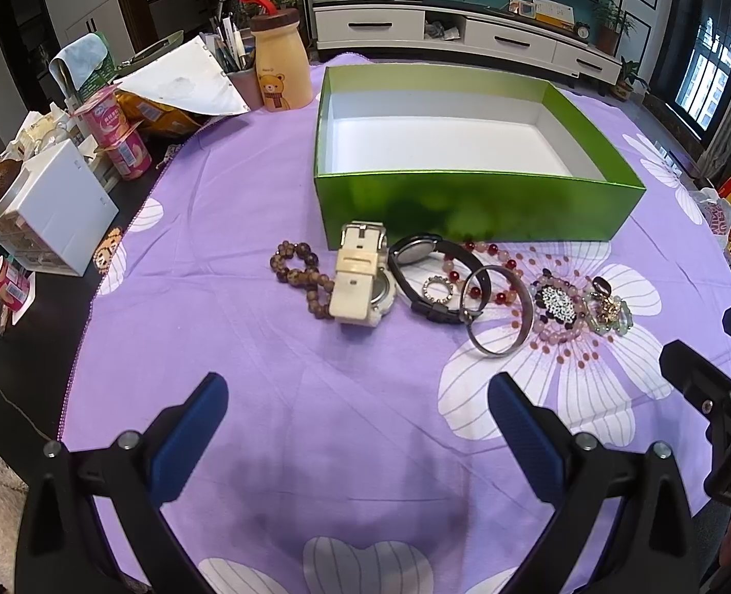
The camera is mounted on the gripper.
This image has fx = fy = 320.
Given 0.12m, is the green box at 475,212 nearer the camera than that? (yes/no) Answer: No.
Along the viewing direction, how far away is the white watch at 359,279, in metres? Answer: It's 0.162m away.
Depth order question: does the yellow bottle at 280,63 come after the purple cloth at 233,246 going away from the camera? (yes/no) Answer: Yes.
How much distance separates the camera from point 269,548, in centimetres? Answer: Looks like 13.8cm.
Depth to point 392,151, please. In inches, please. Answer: About 11.8in from the camera.
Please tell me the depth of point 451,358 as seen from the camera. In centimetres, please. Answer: Looks like 19.6cm.
